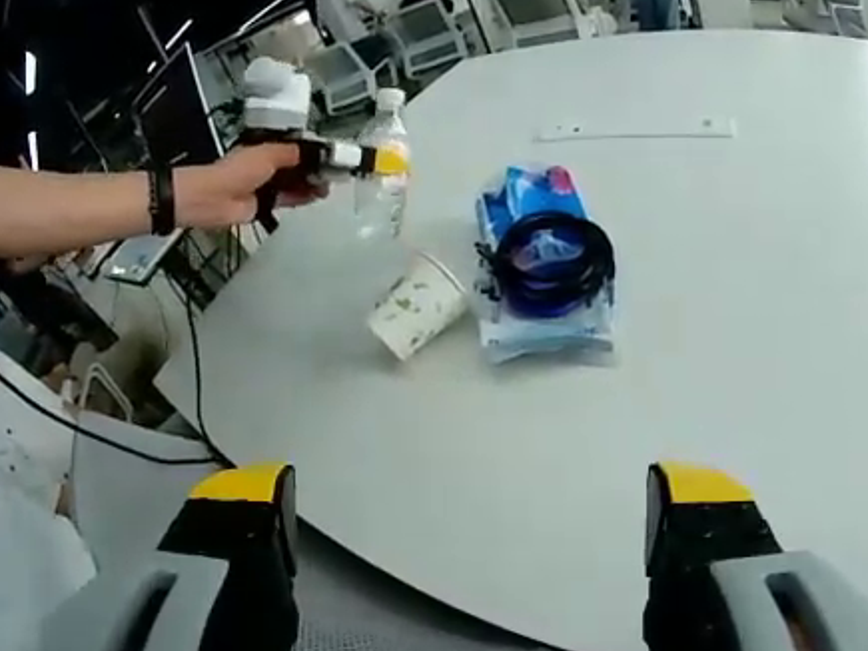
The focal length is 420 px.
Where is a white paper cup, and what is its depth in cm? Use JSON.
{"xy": [424, 302], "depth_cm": 35.2}
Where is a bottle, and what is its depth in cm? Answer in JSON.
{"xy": [380, 194], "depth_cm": 43.4}
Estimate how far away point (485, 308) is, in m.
0.377
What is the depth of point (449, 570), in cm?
22.7
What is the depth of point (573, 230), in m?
0.369
